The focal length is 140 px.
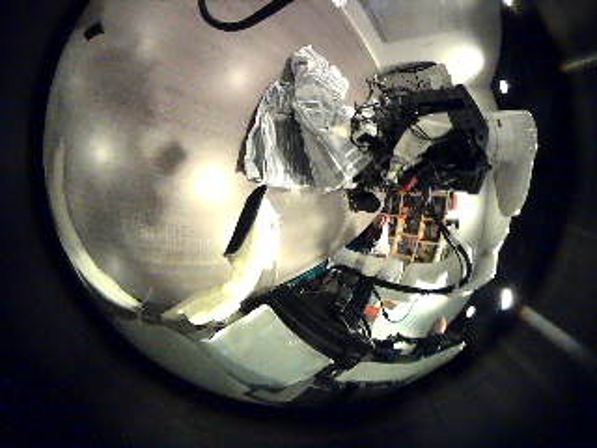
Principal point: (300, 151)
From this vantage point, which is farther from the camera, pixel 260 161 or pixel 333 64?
pixel 333 64

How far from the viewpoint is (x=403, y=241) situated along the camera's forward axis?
5.756 ft

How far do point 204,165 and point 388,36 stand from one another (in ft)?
7.83

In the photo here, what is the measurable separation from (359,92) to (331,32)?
0.982 feet

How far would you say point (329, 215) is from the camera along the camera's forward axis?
0.40 metres

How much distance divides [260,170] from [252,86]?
152 mm

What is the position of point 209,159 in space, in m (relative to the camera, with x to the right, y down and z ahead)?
(-0.133, 0.013, 0.184)

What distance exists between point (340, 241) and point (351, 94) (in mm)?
584

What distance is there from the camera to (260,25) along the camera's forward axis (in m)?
0.24

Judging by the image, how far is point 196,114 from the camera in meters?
0.17

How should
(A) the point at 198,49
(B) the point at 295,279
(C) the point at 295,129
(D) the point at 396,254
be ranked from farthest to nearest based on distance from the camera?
1. (D) the point at 396,254
2. (B) the point at 295,279
3. (C) the point at 295,129
4. (A) the point at 198,49

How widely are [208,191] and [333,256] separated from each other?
0.62m

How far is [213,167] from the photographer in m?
0.19

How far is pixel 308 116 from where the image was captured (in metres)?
0.22

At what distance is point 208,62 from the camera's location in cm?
17.5

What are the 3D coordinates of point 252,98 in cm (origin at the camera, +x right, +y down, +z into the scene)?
(-8.6, -9.5, 23.6)

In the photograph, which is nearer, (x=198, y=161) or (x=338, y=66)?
(x=198, y=161)

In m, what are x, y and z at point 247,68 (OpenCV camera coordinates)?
(-0.098, -0.152, 0.226)

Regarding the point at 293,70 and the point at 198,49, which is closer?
the point at 198,49

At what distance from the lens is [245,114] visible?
227 millimetres

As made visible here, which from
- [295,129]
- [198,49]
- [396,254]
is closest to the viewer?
[198,49]

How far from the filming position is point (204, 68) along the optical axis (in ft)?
0.56

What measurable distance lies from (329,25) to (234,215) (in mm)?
733
